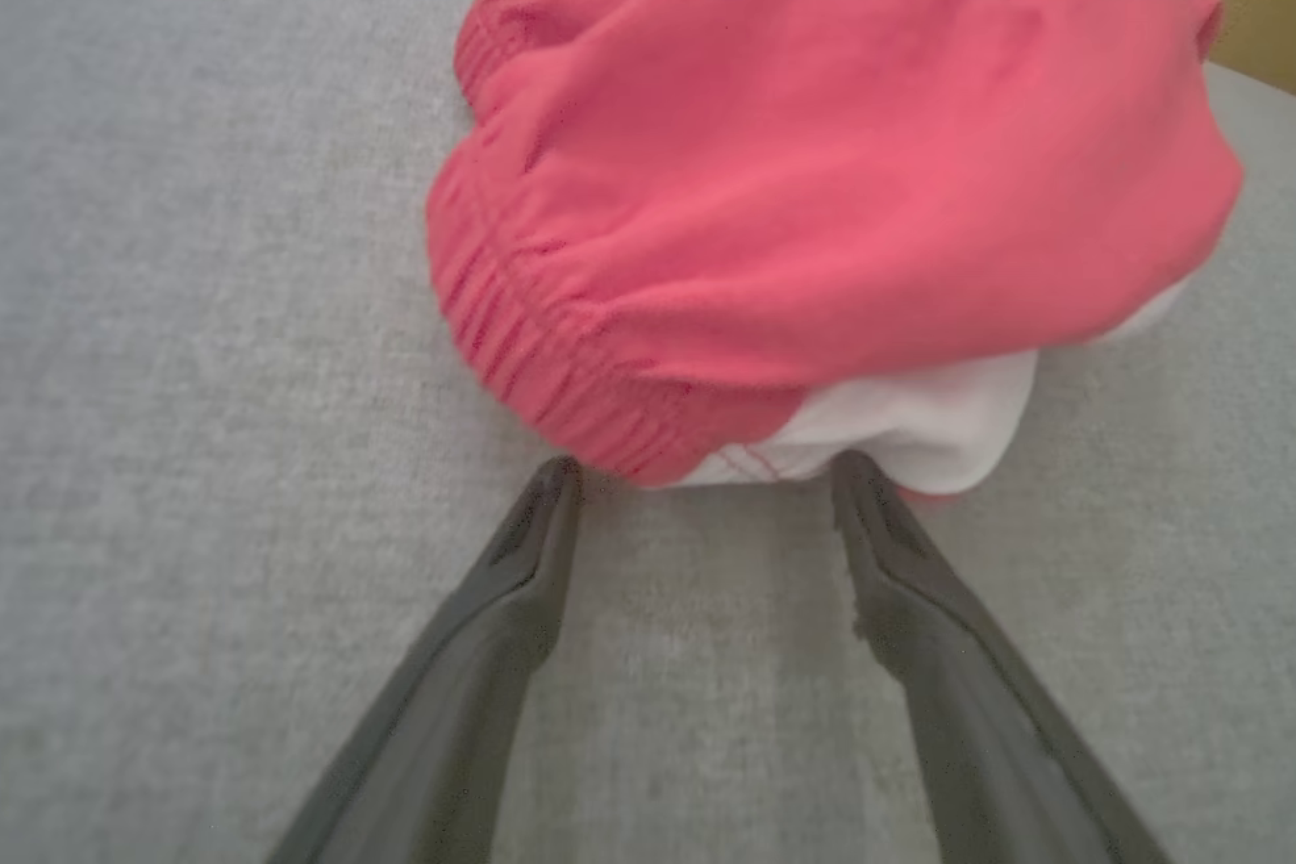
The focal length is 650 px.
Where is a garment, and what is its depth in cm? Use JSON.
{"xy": [841, 162], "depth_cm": 9.0}
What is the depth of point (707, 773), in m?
0.092
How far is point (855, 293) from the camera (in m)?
0.079
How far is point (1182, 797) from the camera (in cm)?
10.9
